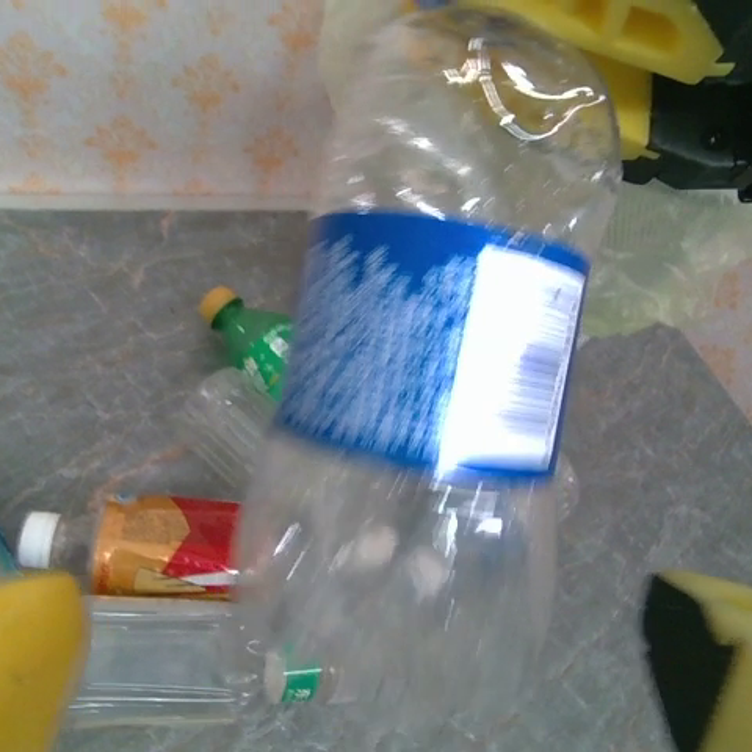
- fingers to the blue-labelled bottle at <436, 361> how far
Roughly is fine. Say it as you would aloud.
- Four centimetres
